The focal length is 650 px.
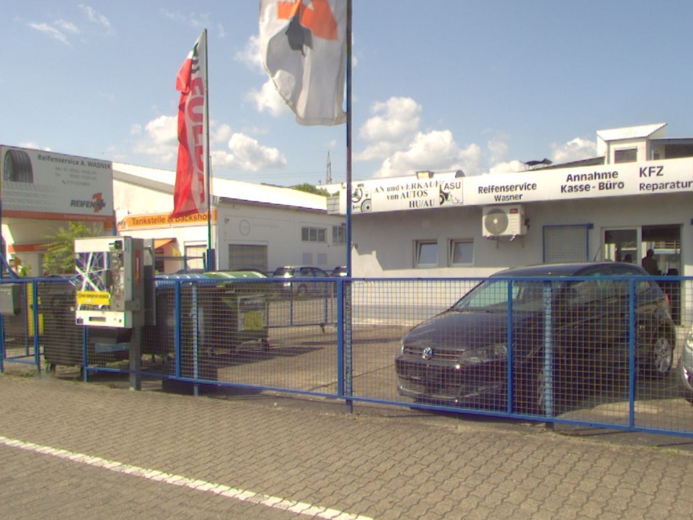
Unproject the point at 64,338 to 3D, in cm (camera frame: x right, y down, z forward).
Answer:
(-380, 102, 893)

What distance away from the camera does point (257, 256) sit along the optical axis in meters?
32.7

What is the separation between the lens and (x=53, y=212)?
1035 centimetres

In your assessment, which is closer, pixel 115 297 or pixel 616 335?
pixel 616 335

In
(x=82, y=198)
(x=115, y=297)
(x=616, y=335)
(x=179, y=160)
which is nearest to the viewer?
(x=616, y=335)

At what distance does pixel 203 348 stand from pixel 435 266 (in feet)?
29.8

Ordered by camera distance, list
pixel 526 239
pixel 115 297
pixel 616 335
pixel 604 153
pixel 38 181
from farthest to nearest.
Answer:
pixel 604 153, pixel 526 239, pixel 38 181, pixel 115 297, pixel 616 335

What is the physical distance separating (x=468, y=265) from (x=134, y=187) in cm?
2284

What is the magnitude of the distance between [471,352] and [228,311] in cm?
637

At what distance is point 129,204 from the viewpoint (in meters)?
33.7

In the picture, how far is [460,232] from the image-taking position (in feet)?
51.6

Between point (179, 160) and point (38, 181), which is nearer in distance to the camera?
point (38, 181)

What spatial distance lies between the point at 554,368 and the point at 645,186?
29.5ft

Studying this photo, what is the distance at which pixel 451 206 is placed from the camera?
49.6 ft

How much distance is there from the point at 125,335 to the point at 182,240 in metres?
24.5

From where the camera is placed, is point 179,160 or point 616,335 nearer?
point 616,335

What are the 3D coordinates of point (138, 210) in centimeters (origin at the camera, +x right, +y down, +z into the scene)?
(-1045, -241, 3343)

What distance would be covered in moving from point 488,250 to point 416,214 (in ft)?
6.97

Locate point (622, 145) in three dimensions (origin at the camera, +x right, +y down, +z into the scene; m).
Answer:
(31.34, -12.48, 72.98)

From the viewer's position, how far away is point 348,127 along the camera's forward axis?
20.6ft

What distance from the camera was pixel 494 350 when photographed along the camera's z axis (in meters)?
6.05

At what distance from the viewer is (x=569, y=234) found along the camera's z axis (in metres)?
14.3

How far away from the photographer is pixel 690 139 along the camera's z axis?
2759 inches
